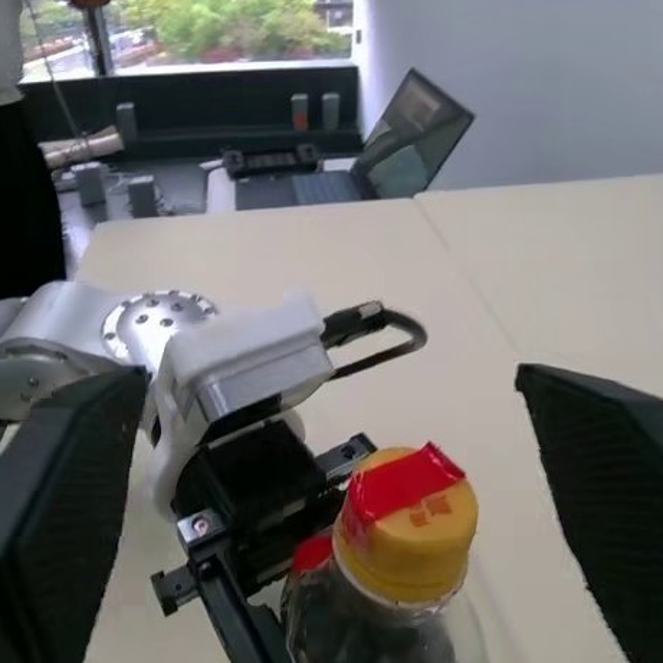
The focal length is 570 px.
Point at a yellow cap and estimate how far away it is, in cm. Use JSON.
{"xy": [406, 555], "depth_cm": 12.0}
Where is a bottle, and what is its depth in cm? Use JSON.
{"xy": [377, 603], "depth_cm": 13.1}
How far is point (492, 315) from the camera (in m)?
0.476
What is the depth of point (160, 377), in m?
0.178
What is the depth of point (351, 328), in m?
0.186
